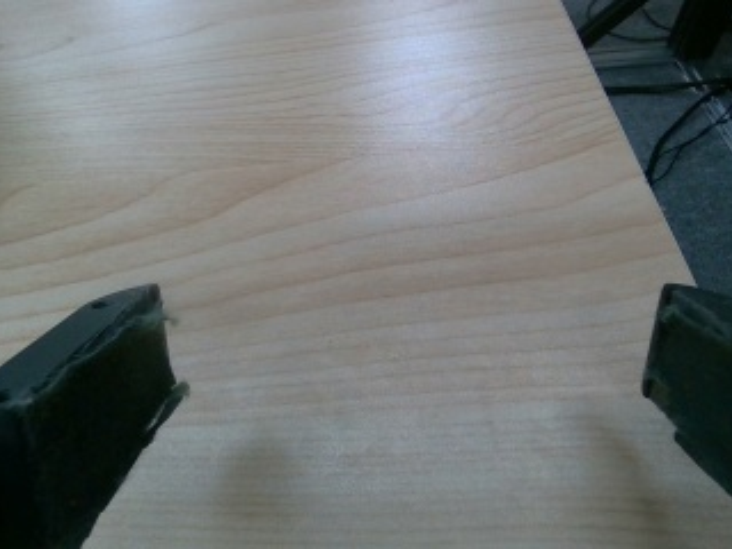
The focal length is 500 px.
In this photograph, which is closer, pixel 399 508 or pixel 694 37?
pixel 399 508

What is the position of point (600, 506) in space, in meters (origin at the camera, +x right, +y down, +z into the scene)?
(0.047, 0.046, 0.099)

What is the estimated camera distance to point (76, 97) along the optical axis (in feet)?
0.65

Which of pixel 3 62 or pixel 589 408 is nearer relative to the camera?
pixel 589 408

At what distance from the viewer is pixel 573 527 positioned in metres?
0.10

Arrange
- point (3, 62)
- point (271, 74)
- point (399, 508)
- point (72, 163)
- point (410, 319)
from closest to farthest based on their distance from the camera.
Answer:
point (399, 508), point (410, 319), point (72, 163), point (271, 74), point (3, 62)

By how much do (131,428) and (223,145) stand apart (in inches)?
4.69

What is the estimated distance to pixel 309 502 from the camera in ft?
0.34

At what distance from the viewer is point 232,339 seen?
0.13 metres

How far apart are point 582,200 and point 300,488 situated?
0.359 ft

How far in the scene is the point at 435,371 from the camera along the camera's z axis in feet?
0.39

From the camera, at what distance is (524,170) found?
15.3cm

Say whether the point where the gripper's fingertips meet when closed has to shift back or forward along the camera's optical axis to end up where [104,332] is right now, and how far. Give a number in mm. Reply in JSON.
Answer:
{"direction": "back", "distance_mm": 41}

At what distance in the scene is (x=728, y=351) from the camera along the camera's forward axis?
7.1cm

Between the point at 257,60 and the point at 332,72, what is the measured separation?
1.34 inches

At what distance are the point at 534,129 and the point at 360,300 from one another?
86 millimetres

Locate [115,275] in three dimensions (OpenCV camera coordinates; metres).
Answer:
(-0.072, 0.000, 0.143)

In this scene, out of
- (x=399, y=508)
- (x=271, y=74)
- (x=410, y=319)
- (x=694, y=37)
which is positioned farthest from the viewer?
(x=694, y=37)

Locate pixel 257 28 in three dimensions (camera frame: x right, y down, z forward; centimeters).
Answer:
(-4.7, -10.8, 21.6)

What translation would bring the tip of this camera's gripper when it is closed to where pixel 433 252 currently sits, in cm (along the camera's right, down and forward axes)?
(1.0, -1.2, 2.6)

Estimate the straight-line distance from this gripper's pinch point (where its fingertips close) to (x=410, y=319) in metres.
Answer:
0.01

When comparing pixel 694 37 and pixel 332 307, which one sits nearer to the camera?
pixel 332 307

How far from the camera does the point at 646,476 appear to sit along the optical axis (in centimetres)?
10.1

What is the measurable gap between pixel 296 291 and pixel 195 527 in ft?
0.20

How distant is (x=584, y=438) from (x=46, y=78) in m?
0.24

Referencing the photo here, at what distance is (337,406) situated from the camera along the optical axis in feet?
0.38

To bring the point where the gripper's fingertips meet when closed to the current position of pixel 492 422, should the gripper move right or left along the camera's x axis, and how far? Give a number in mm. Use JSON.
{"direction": "right", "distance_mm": 19}
